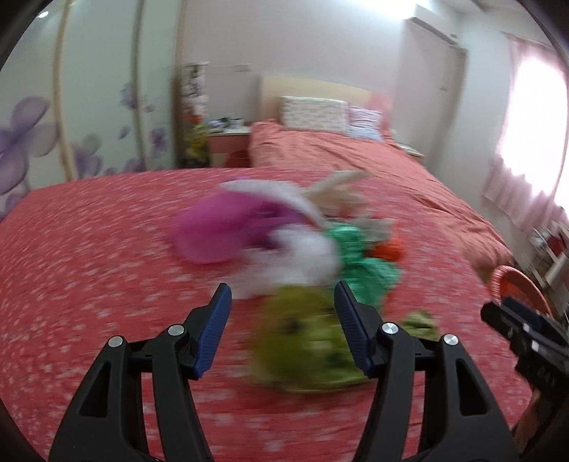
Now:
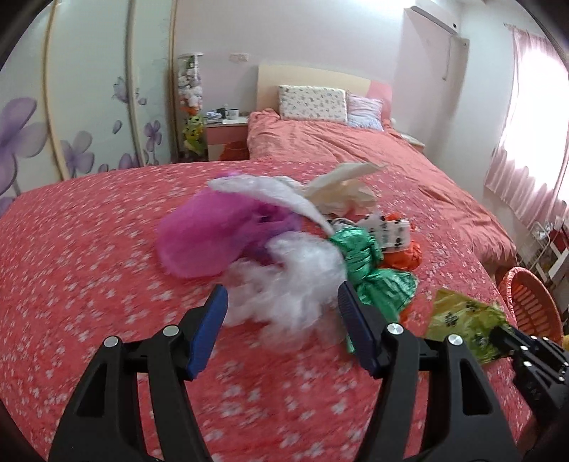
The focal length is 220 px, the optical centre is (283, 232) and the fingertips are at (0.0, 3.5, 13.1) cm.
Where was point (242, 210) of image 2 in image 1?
[250, 208]
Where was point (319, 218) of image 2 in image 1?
[315, 216]
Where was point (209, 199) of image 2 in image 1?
[222, 198]
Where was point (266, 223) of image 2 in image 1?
[271, 218]
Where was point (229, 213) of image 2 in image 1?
[238, 210]
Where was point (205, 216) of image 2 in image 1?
[218, 213]
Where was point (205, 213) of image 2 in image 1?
[218, 210]
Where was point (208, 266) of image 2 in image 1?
[220, 253]
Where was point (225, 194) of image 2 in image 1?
[236, 194]
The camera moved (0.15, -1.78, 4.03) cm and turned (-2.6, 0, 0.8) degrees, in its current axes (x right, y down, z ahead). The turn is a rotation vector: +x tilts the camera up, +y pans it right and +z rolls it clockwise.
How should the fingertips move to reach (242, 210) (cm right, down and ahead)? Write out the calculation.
Match in image 1: (250, 208)
Lens distortion: small
Without the rotation = (250, 208) rotated by (2.6, 0, -0.8) degrees = (249, 198)
Shift in y = 198 - 210 = -12 px
Pixels from centre = 198 - 232 = -34 px
Depth = (focal length * move down - pixels from centre * move ahead) / shift = (220 * (-1.78) - (-34) * 4.03) / (-12) = (-391.6 - (-137.02)) / (-12) = -254.58 / (-12) = 21.2 cm
Right of the camera = (x - centre x) * depth / focal length = (242 - 283) * 21.2 / 220 = -4.0 cm
Down from the camera = (y - centre y) * depth / focal length = (210 - 232) * 21.2 / 220 = -2.1 cm
From the fingertips = (right, down, depth) - fingertips = (-4.0, -2.1, 21.2) - (0.0, 3.5, 13.1) = (-4.0, -5.6, 8.1) cm
Between the fingers? no
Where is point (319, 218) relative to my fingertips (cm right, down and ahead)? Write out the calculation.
Match in image 1: (315, 216)
Lens distortion: small
Without the rotation = (315, 216) rotated by (2.6, 0, -0.8) degrees = (315, 205)
Shift in y = 205 - 218 = -13 px
Pixels from centre = 205 - 232 = -27 px
Depth = (focal length * move down - pixels from centre * move ahead) / shift = (220 * (-1.78) - (-27) * 4.03) / (-13) = (-391.6 - (-108.81)) / (-13) = -282.79 / (-13) = 21.8 cm
Right of the camera = (x - centre x) * depth / focal length = (319 - 283) * 21.8 / 220 = 3.6 cm
Down from the camera = (y - centre y) * depth / focal length = (218 - 232) * 21.8 / 220 = -1.4 cm
From the fingertips = (right, down, depth) - fingertips = (3.6, -1.4, 21.8) - (0.0, 3.5, 13.1) = (3.6, -4.9, 8.7) cm
Between the fingers? no
